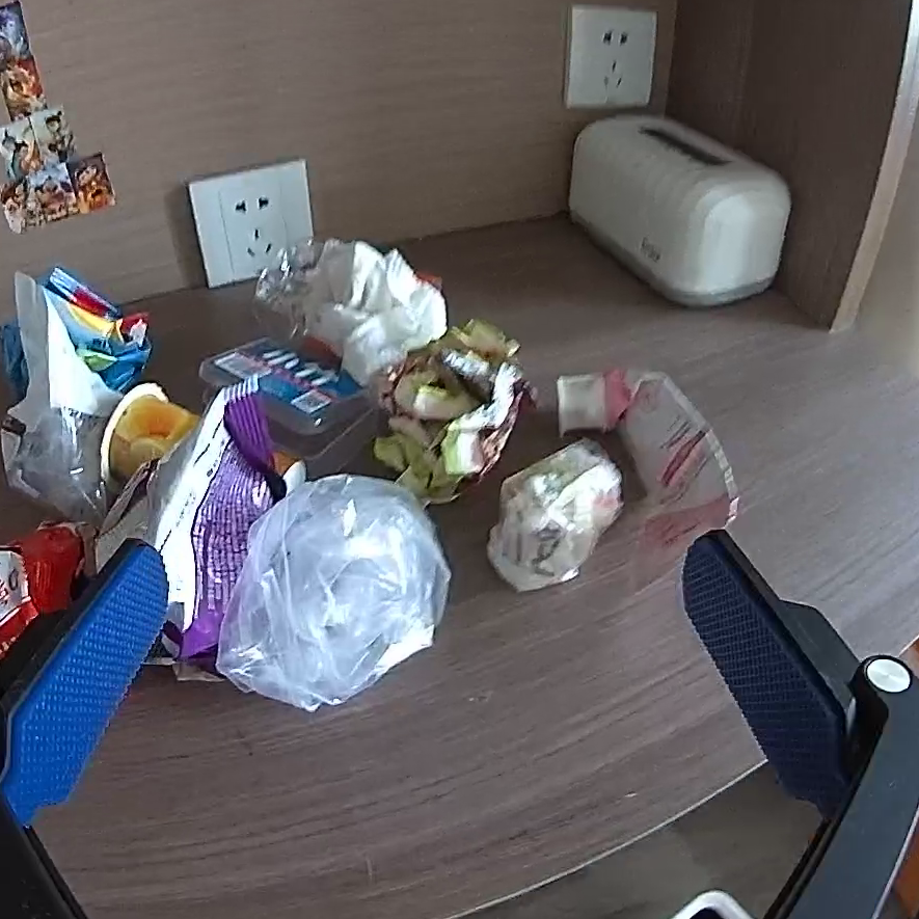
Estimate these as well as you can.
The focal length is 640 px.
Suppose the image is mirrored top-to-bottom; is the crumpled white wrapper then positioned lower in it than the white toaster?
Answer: no
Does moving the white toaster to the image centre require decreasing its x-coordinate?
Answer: yes
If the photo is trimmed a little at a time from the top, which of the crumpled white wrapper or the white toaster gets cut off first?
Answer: the white toaster
